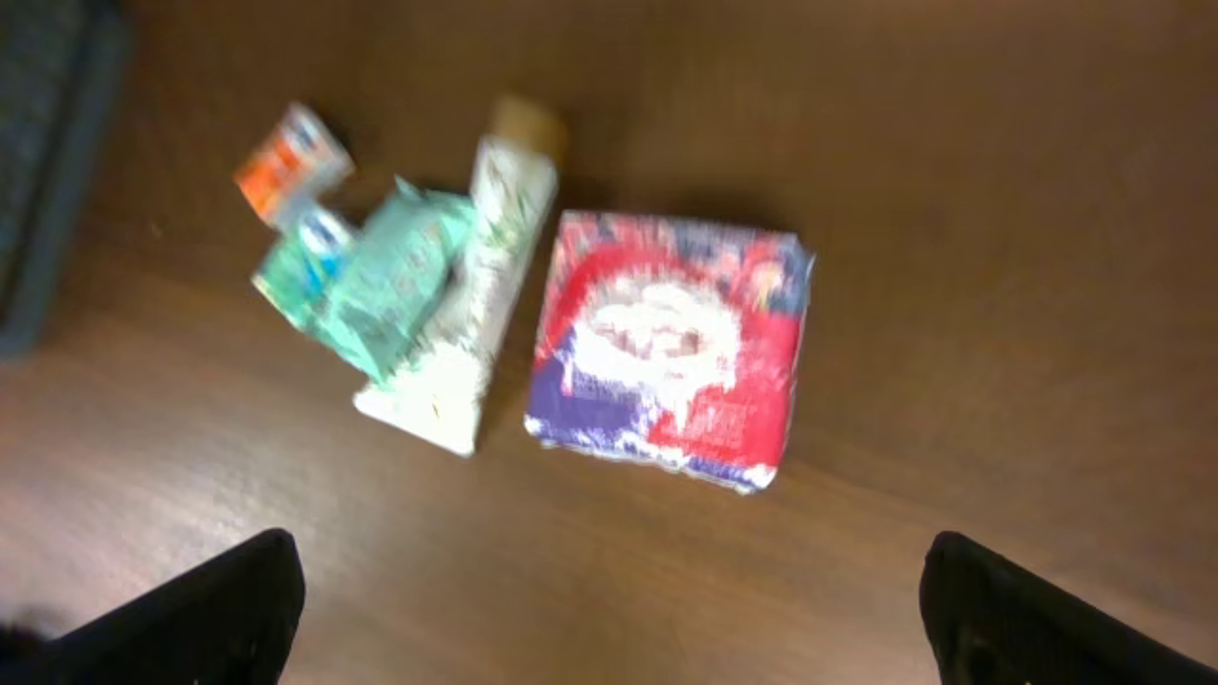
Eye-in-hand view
Query: If you cropped inward from the left edge of this photo, which would be cut off first, the red-and-purple pack or the white leaf-printed tube?
A. the red-and-purple pack B. the white leaf-printed tube
Result: B
Query: If you tore the picture into two strips with a vertical tear separating the white leaf-printed tube from the red-and-purple pack, which strip would the white leaf-printed tube be on, the right or left strip?
A. right B. left
Result: B
